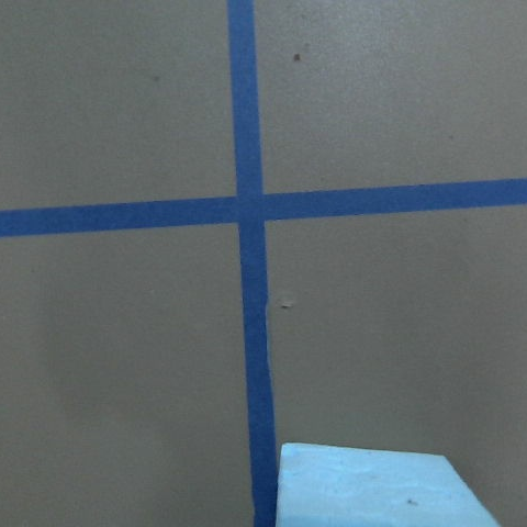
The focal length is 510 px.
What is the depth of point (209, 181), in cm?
19.5
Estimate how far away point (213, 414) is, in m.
0.19
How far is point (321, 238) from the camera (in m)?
0.20
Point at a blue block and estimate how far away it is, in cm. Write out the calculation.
Pixel: (331, 485)
Opposite edges: (279, 485), (466, 485)
Span in pixels = 466 - 279 = 187 px
Real span ≈ 6.1 cm
Distance = focal length × real span / span in pixels = 510 × 6.1 / 187 = 16.6 cm
